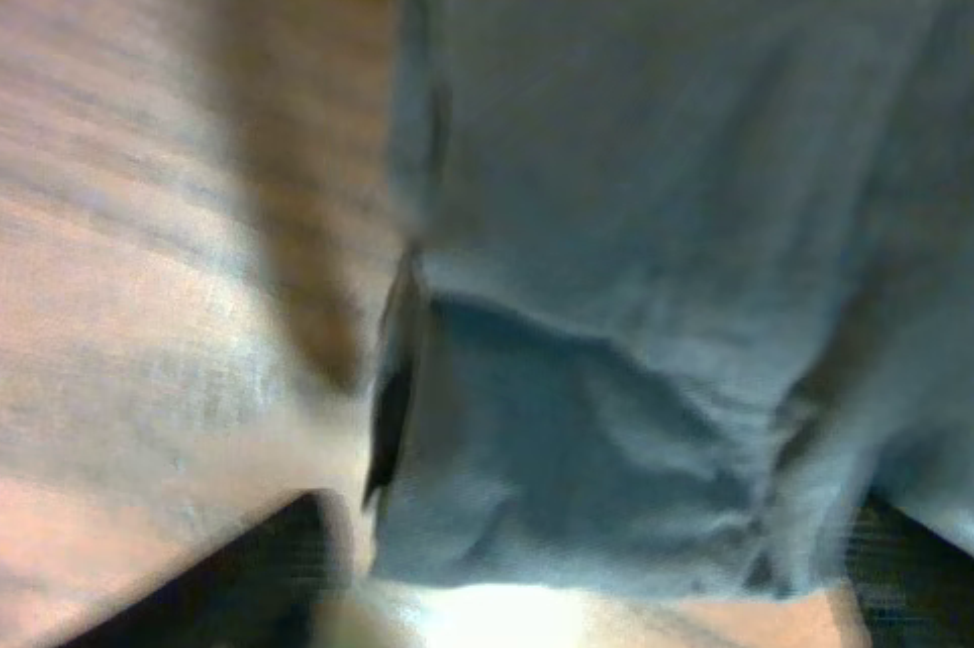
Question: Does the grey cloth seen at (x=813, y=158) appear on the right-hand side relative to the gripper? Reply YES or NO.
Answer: YES

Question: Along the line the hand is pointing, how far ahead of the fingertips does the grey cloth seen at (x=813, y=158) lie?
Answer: 1.8cm

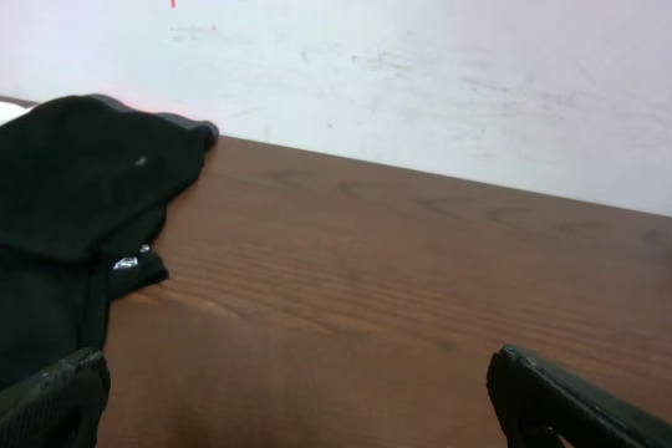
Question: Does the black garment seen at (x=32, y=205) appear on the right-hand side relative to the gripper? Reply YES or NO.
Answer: NO

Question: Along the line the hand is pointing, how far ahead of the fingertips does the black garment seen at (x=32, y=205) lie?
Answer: 24.3cm

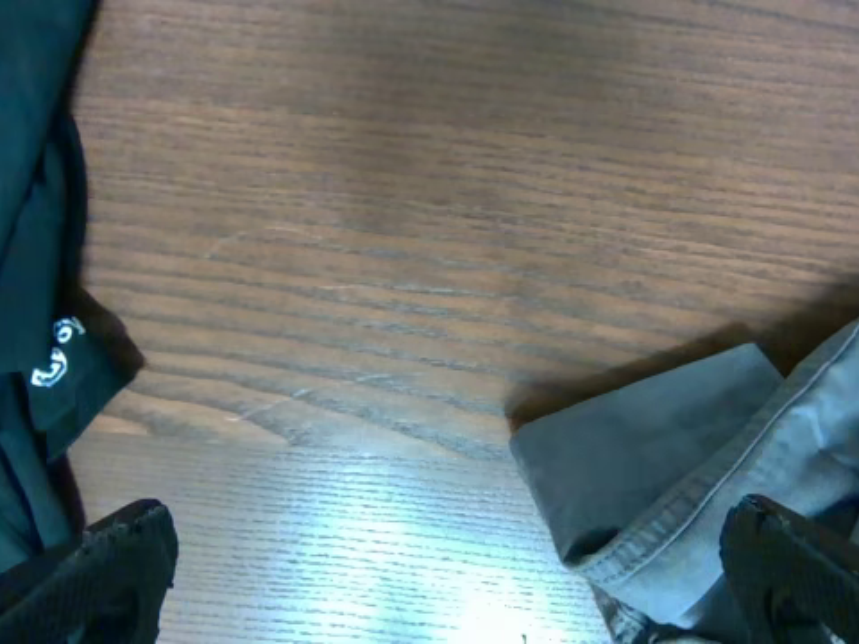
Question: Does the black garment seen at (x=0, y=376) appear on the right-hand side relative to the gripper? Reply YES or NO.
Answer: NO

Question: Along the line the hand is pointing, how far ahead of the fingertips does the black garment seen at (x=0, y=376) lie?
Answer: 12.8cm

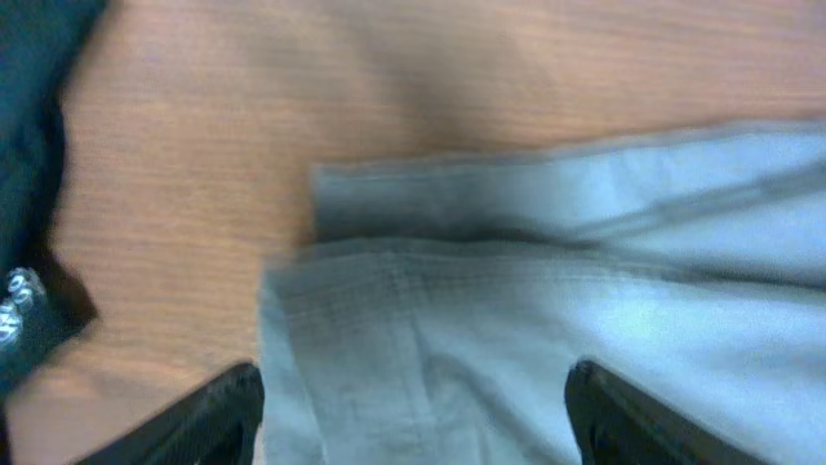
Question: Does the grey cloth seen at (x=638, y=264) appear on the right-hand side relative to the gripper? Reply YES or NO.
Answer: YES

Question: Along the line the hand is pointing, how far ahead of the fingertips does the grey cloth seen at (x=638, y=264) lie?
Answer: 10.8cm

